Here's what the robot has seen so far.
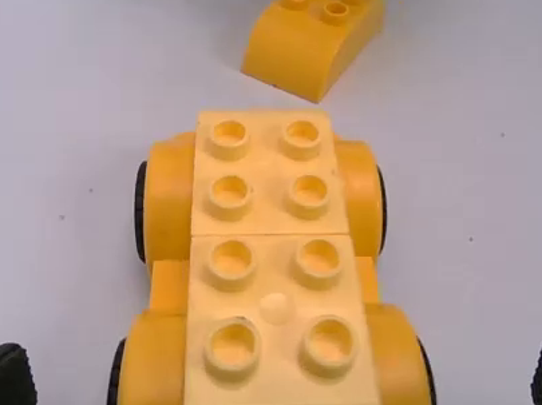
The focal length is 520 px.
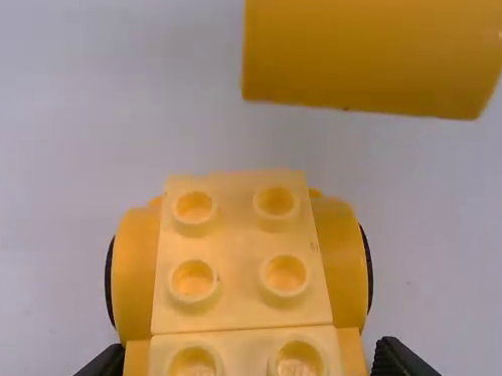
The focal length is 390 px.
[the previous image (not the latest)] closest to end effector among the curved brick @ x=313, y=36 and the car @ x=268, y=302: the car
